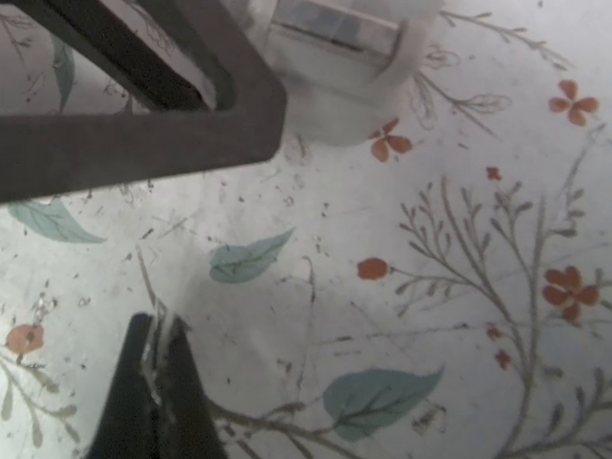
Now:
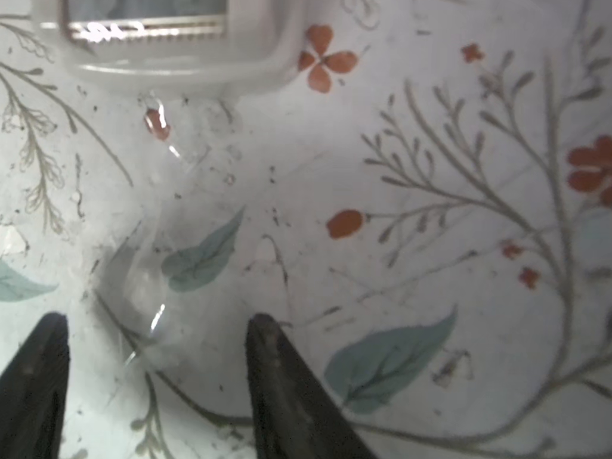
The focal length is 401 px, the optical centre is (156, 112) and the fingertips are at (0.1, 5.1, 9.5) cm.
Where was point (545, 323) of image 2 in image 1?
[508, 401]
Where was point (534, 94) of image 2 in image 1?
[530, 219]
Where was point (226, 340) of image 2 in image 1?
[246, 338]
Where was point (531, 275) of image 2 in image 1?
[505, 358]
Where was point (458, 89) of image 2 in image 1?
[479, 196]
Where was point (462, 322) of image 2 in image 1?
[445, 380]
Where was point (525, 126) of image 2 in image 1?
[520, 240]
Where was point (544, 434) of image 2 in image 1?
out of view
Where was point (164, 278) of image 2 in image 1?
[207, 264]
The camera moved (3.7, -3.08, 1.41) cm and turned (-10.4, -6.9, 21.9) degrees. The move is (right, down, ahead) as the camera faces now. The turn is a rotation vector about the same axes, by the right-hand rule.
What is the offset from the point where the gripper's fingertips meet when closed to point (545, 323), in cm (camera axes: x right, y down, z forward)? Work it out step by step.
Same point in image 1: (508, 401)
Lens distortion: small
Corrected for the turn = (508, 401) rotated by (10.4, 6.9, -21.9) degrees = (645, 172)
Parallax in y = 172 − 323 = -151 px
Pixels from centre = 172 − 112 = 60 px
Depth = (focal length × move down − pixels from centre × move ahead) / parallax = (401 × (-3.08) − 60 × 1.41) / (-151) = (-1235.08 − 84.6) / (-151) = -1319.68 / (-151) = 8.7 cm
Right of the camera ≈ 8.5 cm
Down from the camera ≈ 4.3 cm
From the fingertips = (right, down, depth) − fingertips = (8.5, 4.3, 8.7) − (0.1, 5.1, 9.5) = (8.4, -0.8, -0.8) cm
Would closing now pinch that exact spot? no
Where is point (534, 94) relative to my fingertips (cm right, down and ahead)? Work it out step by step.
Same point in image 1: (530, 219)
Lens distortion: small, but non-square pixels can throw off triangulation
Depth ≈ 8.3 cm
Right of the camera = (x − centre x) × depth / focal length = (534 − 156) × 8.3 / 401 = 7.8 cm
Down from the camera = (y − centre y) × depth / focal length = (94 − 112) × 8.3 / 401 = -0.4 cm
From the fingertips = (right, down, depth) − fingertips = (7.8, -0.4, 8.3) − (0.1, 5.1, 9.5) = (7.7, -5.5, -1.2) cm
Would closing now pinch that exact spot? no
